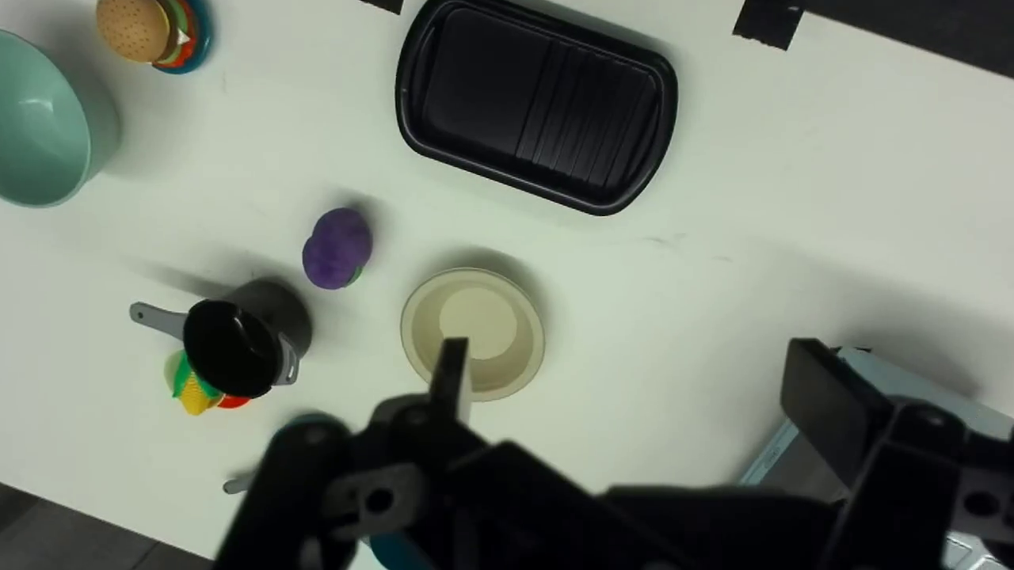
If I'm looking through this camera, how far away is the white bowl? 0.644 m
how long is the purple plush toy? 0.088 m
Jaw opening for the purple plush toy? 0.060 m
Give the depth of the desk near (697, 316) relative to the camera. 0.612 m
